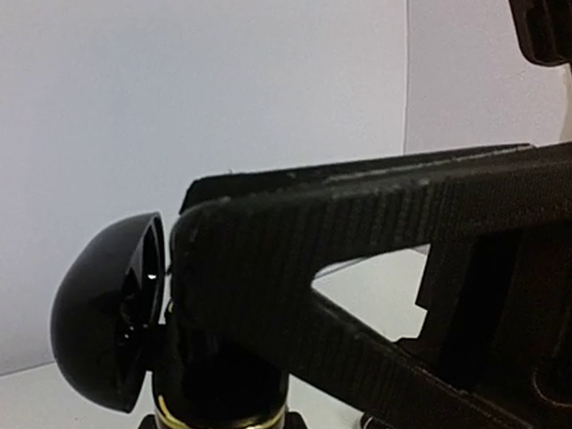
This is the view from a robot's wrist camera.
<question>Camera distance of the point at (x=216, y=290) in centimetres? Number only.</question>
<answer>6.5</answer>
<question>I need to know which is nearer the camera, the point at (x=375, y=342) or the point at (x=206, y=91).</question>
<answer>point at (x=375, y=342)</answer>
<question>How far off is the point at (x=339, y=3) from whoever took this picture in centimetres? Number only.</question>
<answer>75.2</answer>
